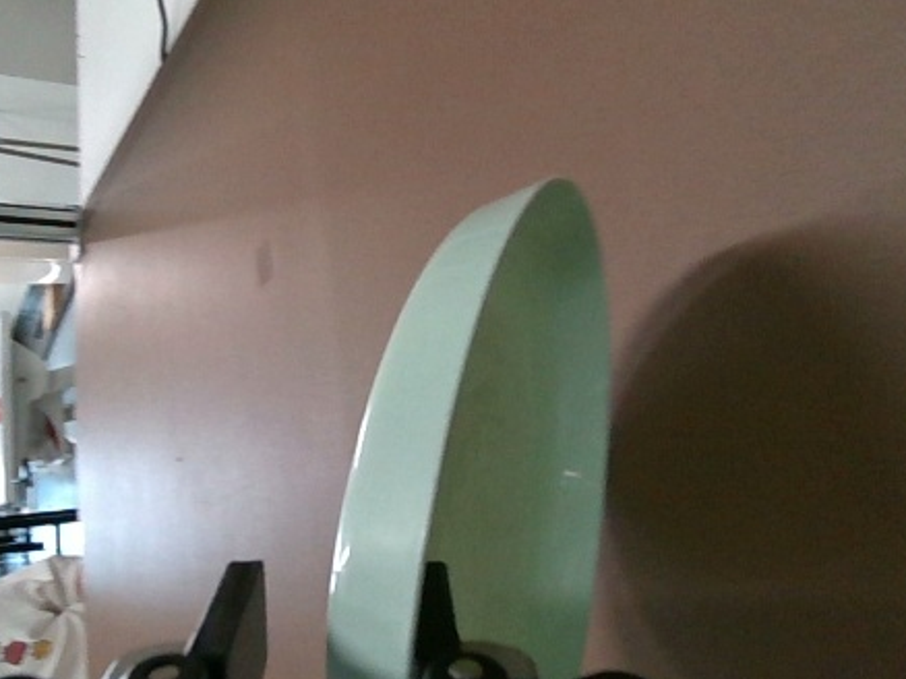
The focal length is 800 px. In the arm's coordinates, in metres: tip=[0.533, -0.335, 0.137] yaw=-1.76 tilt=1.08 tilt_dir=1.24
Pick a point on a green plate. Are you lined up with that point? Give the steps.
Green plate: pixel (478, 470)
Going straight down, the gripper lands at: (758, 522)
Gap right in the picture ≈ -0.029 m
Gap up in the picture ≈ 0.019 m
Picture right, in the arm's axes = (cos(yaw), sin(yaw)) = (cos(-1.76), sin(-1.76)) = (-0.188, -0.982)
Picture up, in the arm's axes = (-sin(yaw), cos(yaw)) = (0.982, -0.188)
Move = gap right × picture right + gap up × picture up = -0.029 × (-0.188, -0.982) + 0.019 × (0.982, -0.188) = (0.024, 0.025) m
New position = tip + move = (0.533, -0.335) + (0.024, 0.025) = (0.557, -0.310) m
Length of the move = √(0.024² + 0.025²) = 0.035 m
Lined up (within 0.02 m)? 0.035 ≥ 0.02, so no
